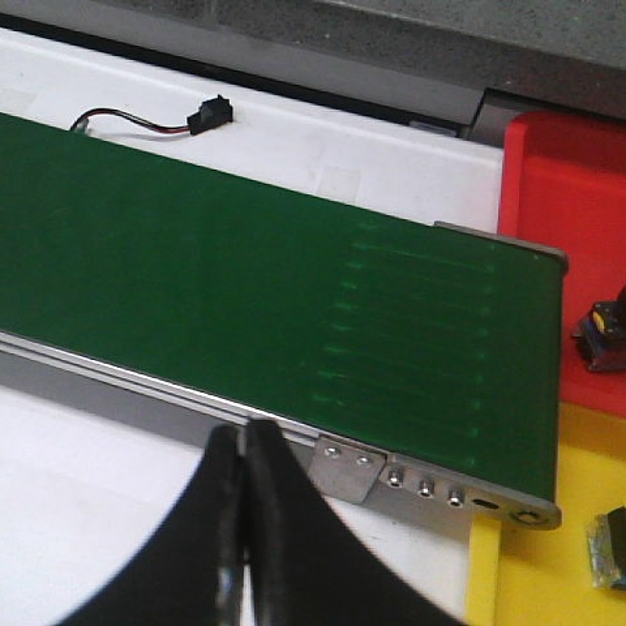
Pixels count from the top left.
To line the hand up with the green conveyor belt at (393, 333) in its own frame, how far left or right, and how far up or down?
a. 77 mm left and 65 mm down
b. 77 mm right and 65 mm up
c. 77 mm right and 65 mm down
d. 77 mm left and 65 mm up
c
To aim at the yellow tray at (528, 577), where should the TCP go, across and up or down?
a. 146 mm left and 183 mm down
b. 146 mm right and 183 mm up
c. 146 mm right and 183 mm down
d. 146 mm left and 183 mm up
c
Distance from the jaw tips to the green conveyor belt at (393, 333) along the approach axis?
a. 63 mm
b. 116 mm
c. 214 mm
c
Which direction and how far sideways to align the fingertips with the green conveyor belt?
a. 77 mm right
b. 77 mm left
a
